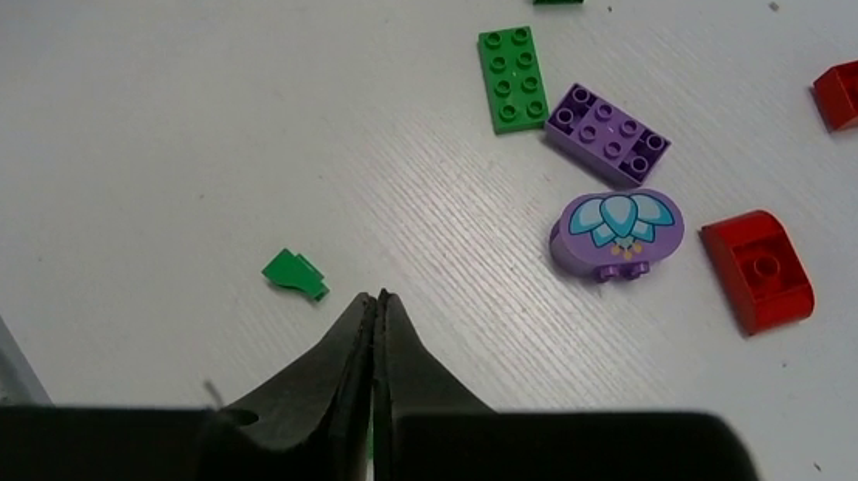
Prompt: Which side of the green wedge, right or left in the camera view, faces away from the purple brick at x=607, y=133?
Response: left

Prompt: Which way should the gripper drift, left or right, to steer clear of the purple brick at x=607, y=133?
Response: left

